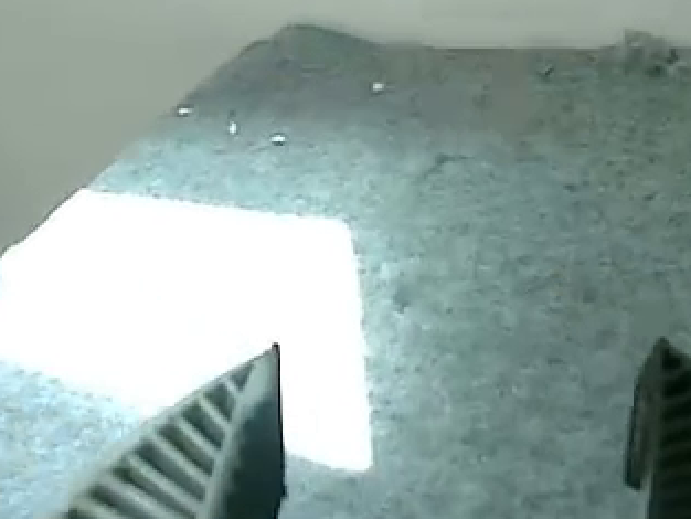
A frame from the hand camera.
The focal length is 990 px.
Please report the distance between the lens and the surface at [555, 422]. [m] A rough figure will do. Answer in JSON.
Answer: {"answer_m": 0.32}
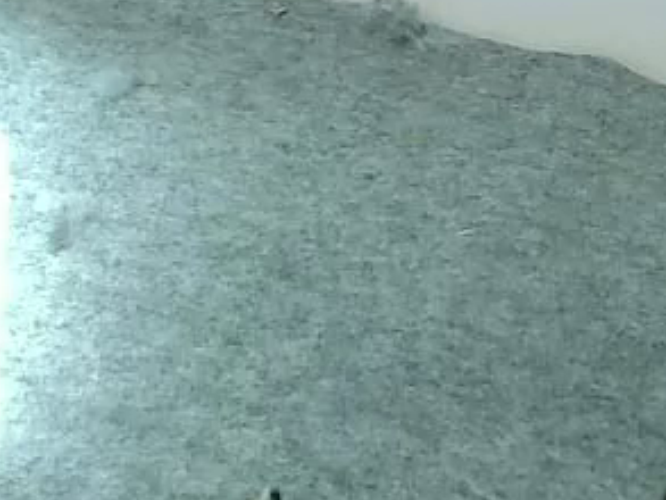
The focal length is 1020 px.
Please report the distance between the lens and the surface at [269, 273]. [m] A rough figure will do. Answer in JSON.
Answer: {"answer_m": 0.31}
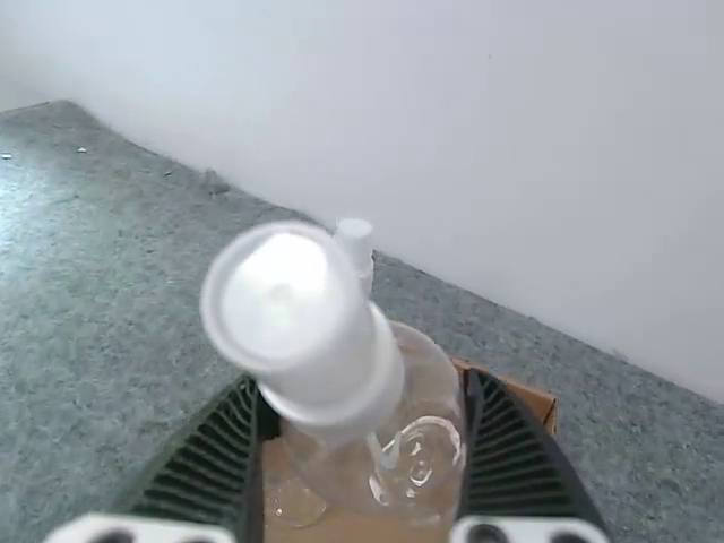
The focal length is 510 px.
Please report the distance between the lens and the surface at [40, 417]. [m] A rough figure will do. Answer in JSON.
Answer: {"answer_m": 0.28}
